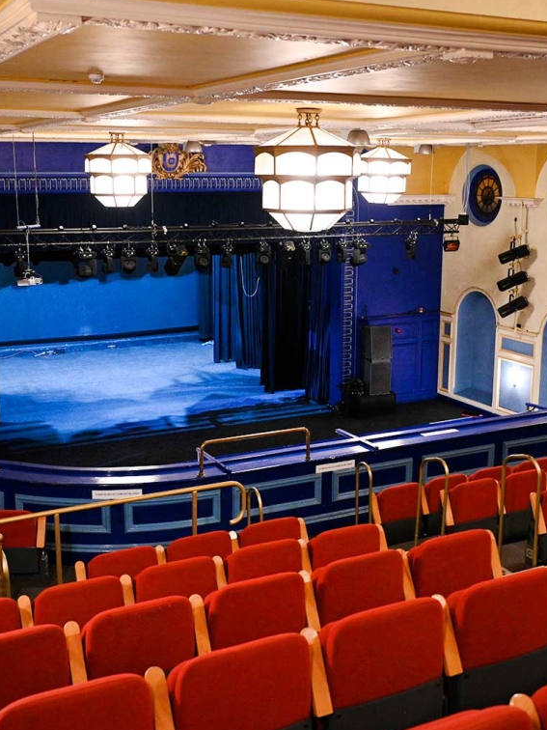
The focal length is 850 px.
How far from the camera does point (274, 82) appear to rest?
324cm

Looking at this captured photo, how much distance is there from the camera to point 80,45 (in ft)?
8.12

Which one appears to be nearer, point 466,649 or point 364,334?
point 466,649

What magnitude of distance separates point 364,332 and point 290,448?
6.66 m

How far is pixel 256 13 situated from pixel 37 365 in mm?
16538

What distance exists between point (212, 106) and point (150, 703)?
359 cm

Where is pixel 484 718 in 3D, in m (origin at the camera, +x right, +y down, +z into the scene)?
(0.66, 1.10, 2.67)

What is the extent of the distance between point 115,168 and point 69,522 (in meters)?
3.09

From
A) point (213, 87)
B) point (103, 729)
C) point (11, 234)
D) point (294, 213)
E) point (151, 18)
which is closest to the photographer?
point (151, 18)

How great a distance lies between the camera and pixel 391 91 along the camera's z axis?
4.01 metres

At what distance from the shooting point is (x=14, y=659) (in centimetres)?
351

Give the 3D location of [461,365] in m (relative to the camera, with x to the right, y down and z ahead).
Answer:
(3.35, 0.01, 15.19)

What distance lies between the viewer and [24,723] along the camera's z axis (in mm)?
2869

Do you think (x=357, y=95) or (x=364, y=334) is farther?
(x=364, y=334)

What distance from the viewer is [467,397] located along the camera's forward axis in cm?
1503

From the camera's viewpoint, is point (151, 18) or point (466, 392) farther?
point (466, 392)

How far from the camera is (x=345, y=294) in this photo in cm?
1448

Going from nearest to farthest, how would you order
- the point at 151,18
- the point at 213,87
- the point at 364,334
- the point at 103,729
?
the point at 151,18, the point at 103,729, the point at 213,87, the point at 364,334

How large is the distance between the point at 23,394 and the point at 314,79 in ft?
43.5

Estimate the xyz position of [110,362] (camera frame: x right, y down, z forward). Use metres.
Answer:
(-3.43, -0.05, 17.93)

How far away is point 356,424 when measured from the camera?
45.7ft

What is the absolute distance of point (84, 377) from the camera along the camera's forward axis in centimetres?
1661

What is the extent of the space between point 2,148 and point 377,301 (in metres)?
6.61
